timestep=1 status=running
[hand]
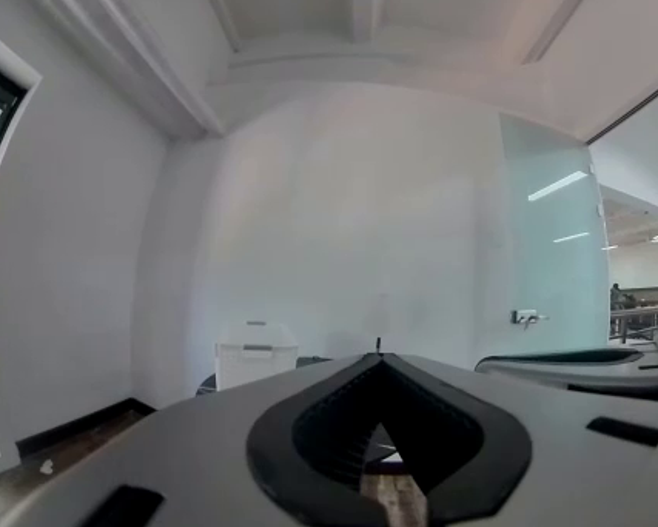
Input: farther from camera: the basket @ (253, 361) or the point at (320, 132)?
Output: point at (320, 132)
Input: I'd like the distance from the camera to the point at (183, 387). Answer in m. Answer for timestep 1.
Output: 1.33
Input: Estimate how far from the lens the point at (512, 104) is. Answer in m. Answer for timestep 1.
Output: 1.26
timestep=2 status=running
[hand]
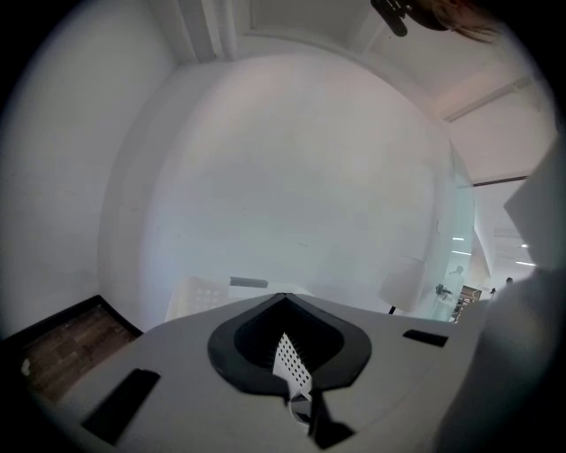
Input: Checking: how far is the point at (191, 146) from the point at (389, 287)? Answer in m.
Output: 1.00
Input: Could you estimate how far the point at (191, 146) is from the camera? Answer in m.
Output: 0.49
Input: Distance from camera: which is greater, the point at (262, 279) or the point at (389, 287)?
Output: point at (262, 279)
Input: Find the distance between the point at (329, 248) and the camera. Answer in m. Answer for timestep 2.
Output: 0.57
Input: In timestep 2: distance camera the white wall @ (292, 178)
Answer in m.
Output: 0.54
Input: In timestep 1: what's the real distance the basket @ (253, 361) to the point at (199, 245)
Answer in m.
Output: 0.99
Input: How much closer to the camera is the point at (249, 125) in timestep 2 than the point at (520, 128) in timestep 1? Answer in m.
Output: 0.54
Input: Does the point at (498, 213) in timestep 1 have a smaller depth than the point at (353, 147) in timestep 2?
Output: No
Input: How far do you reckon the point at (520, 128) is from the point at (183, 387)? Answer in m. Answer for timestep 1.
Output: 2.76
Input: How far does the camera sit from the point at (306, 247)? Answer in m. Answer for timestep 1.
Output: 1.27
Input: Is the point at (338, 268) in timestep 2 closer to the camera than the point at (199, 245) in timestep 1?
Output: Yes
